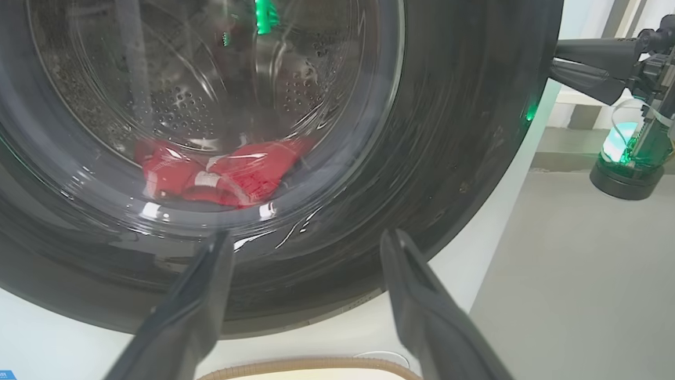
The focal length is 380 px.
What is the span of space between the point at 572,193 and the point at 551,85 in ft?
3.686

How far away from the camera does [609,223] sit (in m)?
1.136

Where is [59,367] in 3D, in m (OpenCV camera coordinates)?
(-0.310, 0.198, 0.386)

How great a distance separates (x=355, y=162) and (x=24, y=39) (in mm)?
294

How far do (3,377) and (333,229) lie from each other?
1.350 ft

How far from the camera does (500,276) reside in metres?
0.865

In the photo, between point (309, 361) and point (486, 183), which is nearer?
point (486, 183)

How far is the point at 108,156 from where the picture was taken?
0.369 metres

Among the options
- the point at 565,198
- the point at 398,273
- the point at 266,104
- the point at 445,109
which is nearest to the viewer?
the point at 398,273

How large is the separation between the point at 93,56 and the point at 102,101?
4.3 centimetres

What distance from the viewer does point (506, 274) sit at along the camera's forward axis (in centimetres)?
87.5

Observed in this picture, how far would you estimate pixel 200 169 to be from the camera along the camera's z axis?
387 mm

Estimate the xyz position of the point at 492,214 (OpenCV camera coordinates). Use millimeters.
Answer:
(155, 26, 394)

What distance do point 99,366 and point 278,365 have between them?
203mm

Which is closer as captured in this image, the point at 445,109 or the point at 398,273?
the point at 398,273

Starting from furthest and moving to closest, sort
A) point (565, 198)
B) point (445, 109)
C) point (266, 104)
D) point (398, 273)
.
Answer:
1. point (565, 198)
2. point (266, 104)
3. point (445, 109)
4. point (398, 273)

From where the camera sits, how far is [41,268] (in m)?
0.291

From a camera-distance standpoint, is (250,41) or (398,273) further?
(250,41)

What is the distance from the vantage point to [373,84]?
0.327m

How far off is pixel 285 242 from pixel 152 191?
0.456 feet

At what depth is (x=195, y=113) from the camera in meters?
0.369

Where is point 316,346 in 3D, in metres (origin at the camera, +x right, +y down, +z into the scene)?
(-0.024, 0.188, 0.446)

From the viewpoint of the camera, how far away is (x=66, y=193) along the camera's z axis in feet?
1.006
